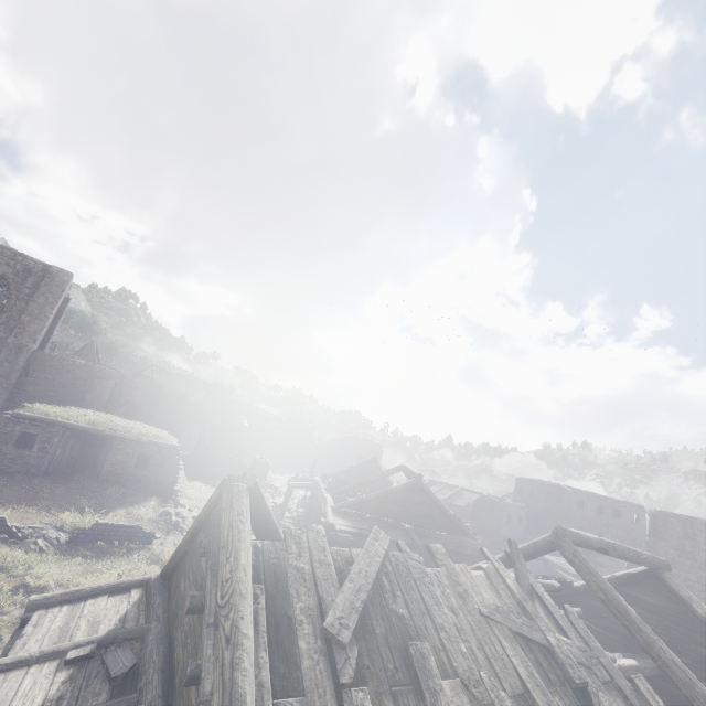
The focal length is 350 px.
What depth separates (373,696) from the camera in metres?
4.34

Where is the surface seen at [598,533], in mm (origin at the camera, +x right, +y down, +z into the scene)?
(29594, 21747, 42562)

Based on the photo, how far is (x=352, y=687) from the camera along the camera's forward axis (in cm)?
432

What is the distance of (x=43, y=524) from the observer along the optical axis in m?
14.8

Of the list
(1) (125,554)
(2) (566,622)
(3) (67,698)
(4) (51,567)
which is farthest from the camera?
(1) (125,554)

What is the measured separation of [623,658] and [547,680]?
7.76 m

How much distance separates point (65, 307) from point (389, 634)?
3548 centimetres

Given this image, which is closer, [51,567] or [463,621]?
[463,621]

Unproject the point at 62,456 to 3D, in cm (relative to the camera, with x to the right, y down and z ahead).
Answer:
(-1565, 555, 1900)

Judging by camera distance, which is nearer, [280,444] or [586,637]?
[586,637]

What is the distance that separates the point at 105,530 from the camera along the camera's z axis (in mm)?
15094

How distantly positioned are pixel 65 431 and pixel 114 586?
1466 centimetres

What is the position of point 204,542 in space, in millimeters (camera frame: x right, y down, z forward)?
(-2157, 2751, 5133)

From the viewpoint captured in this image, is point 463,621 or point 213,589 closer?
point 213,589

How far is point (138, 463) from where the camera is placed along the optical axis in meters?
25.8

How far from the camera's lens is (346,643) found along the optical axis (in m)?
4.55

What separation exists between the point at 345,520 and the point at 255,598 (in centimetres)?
1440

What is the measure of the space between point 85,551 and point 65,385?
16.1 m

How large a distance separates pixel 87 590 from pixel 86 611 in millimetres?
764

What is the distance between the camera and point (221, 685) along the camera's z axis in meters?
3.61

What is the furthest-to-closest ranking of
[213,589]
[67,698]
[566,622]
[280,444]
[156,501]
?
[280,444] > [156,501] > [566,622] > [67,698] > [213,589]

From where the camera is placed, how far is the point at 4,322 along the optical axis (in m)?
23.8

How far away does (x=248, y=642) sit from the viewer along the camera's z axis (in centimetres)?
403
